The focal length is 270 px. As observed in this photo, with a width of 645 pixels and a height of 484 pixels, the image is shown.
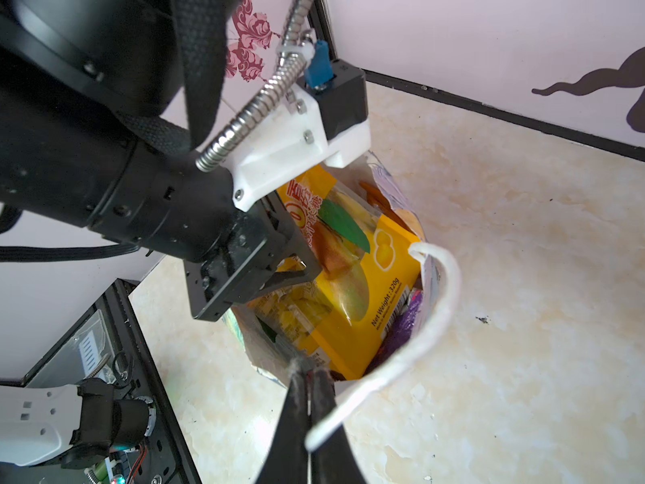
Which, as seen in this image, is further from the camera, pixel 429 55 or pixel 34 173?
pixel 429 55

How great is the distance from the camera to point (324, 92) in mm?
137

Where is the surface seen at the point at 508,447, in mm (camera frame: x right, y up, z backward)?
(196, -202, -308)

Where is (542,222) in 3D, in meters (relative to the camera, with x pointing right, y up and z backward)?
(0.299, 0.026, -0.387)

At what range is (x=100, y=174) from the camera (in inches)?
4.10

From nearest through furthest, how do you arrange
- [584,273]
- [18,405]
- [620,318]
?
[18,405], [620,318], [584,273]

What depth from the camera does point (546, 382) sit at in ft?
1.048

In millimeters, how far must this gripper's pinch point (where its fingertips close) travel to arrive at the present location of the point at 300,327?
147

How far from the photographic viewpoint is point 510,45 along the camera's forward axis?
425 millimetres

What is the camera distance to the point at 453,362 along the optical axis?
35.3cm

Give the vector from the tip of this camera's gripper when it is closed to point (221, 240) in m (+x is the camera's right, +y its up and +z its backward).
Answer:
(-0.052, 0.047, -0.055)

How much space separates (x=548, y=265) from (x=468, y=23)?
37.1 centimetres

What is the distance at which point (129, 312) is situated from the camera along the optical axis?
0.558 meters

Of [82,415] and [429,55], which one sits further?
[429,55]

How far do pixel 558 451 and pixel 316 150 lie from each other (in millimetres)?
372

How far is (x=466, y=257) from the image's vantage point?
0.398 metres

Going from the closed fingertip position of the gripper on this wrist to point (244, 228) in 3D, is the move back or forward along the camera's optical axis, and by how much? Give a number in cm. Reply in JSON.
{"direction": "forward", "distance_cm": 5.0}

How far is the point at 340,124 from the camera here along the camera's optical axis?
5.92 inches

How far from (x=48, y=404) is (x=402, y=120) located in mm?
665

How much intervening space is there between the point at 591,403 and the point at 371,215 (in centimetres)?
29.4

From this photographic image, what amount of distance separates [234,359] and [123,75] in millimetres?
438

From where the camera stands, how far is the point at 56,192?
99 mm

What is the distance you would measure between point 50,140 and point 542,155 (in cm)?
55.2

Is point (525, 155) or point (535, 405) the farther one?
point (525, 155)

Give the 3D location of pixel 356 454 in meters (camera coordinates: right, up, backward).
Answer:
(0.040, -0.241, -0.344)

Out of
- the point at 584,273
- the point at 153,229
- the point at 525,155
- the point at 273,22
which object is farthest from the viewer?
the point at 273,22

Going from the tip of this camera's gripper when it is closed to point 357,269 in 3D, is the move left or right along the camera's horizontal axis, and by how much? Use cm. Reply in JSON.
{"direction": "right", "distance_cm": 3.8}
